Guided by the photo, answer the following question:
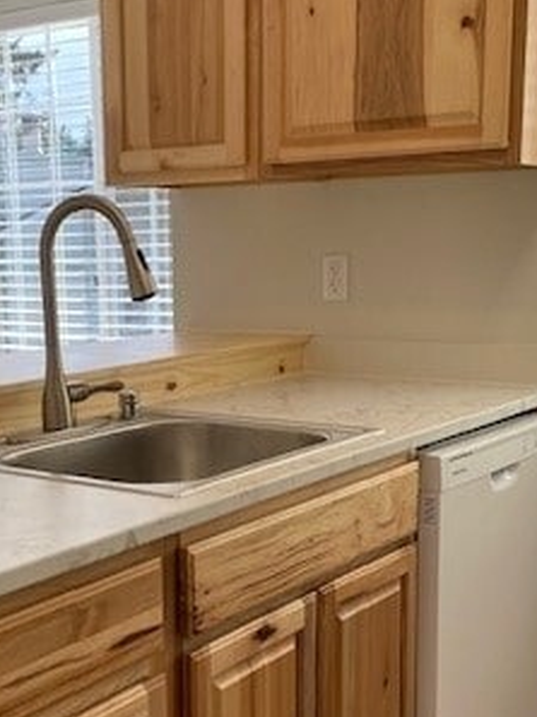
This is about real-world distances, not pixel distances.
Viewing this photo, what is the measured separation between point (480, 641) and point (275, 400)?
0.63 metres

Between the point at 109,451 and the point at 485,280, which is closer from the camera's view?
the point at 109,451

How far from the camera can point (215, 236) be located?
9.66ft

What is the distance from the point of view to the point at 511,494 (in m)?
2.34

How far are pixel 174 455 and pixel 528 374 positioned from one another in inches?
34.3

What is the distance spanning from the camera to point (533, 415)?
2.51 meters

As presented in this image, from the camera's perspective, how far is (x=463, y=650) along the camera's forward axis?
2198 millimetres

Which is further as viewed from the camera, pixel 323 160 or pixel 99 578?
pixel 323 160

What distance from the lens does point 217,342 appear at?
2657 millimetres

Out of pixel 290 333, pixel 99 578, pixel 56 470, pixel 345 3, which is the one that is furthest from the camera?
pixel 290 333

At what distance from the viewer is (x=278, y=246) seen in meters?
2.86

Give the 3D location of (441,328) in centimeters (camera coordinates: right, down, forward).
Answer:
(39, -6, 269)

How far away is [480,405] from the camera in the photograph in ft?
7.66

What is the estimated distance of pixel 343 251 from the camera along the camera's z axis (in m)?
2.78

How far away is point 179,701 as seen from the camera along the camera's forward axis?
1.52 metres

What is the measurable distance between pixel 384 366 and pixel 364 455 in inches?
34.9

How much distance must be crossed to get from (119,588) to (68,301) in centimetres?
313

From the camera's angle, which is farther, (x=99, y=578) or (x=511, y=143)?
(x=511, y=143)

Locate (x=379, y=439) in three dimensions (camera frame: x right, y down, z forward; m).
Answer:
(0.19, 0.14, 1.97)

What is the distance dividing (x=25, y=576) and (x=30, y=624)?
0.06 meters

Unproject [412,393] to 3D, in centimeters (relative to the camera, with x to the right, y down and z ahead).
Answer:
(31, 8, 251)

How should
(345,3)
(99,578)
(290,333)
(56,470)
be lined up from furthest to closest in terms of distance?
(290,333) > (345,3) > (56,470) > (99,578)

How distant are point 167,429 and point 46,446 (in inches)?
11.8
